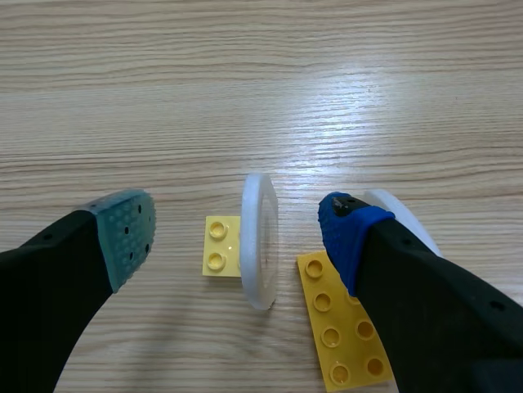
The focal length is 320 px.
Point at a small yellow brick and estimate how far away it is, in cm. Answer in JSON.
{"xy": [216, 246], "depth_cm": 17.5}
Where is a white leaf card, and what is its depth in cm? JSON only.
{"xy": [260, 239], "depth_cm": 12.0}
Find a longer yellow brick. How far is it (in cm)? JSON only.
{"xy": [343, 332], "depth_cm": 15.9}
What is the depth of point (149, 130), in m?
0.218
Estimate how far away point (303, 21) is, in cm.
23.7
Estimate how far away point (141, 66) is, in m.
0.231
